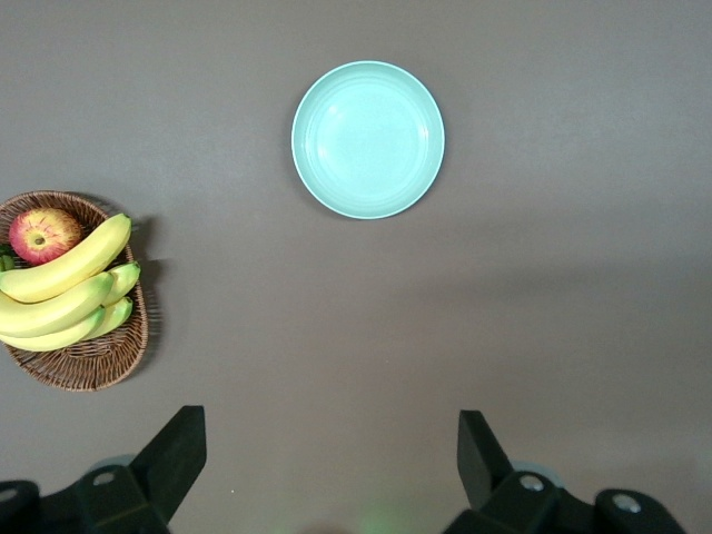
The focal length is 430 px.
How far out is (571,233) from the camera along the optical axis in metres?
0.614

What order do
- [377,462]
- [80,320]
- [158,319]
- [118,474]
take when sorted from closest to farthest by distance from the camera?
1. [118,474]
2. [80,320]
3. [158,319]
4. [377,462]

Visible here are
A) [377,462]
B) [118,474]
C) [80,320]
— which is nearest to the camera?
[118,474]

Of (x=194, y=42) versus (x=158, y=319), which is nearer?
(x=194, y=42)

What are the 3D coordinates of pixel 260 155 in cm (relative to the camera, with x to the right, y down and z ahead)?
(-13.3, -15.7, 58.0)

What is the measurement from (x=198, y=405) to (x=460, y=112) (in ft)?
1.857

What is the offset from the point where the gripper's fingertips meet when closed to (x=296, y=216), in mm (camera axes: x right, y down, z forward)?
(-77, -139, 433)

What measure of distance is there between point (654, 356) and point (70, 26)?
0.937 m

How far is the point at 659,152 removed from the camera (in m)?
0.597

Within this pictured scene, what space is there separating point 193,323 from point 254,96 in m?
0.327

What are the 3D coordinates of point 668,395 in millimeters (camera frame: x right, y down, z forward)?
(483, 194, 669)

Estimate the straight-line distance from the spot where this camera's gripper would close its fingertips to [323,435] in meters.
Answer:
0.534

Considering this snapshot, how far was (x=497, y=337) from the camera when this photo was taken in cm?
63.9

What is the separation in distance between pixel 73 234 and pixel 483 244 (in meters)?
0.542

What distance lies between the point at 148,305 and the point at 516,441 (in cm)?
59.3

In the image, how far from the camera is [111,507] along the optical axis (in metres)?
0.095

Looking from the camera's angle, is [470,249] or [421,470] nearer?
[470,249]

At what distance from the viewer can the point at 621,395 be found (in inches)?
26.19

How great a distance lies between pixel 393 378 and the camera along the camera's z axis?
64.6 cm

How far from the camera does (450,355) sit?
641 millimetres

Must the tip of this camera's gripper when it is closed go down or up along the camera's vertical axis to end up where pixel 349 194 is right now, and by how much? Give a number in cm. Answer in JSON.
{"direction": "up", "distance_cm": 16.7}

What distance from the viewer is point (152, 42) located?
21.60 inches

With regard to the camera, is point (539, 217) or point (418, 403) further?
point (418, 403)

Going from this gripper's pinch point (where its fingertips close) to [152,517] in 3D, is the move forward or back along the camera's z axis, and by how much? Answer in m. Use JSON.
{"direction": "back", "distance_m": 0.079}

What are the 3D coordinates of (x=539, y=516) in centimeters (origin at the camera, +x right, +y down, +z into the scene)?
(3.9, 5.3, 9.3)

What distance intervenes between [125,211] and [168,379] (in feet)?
0.824

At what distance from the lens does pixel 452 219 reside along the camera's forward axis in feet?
1.981
